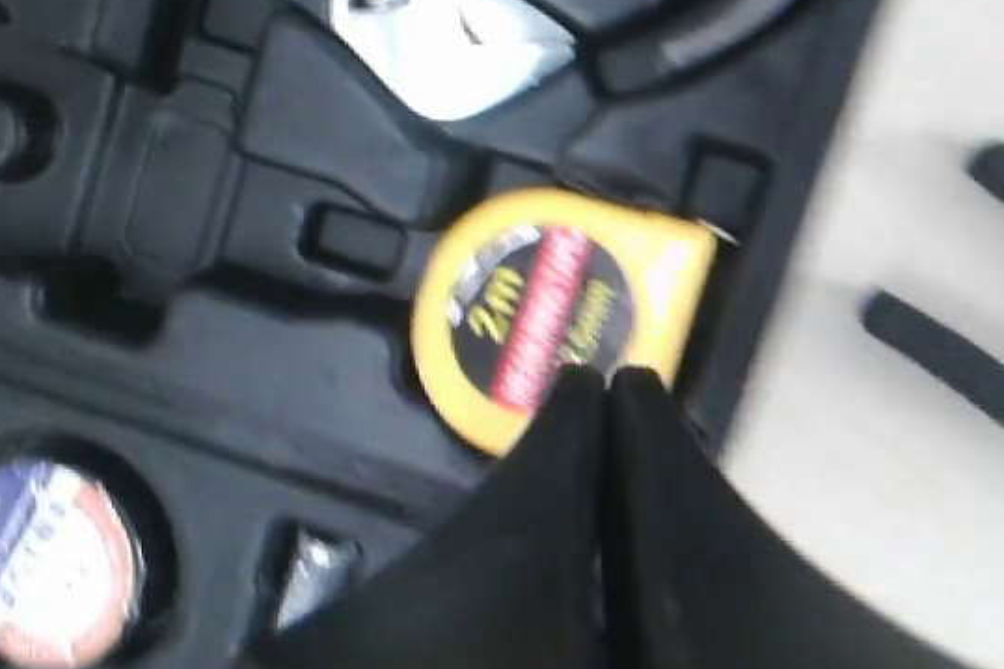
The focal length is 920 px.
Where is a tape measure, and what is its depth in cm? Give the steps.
Location: (533, 306)
Opposite edges: (423, 283), (677, 366)
Apparent span = √((677 − 423)² + (366 − 283)²) = 267 px
Actual span ≈ 5.7 cm
Depth = focal length × actual span / apparent span = 920 × 5.7 / 267 = 19.6 cm
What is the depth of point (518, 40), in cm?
19.9
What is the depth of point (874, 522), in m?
0.218
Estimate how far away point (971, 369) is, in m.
0.204
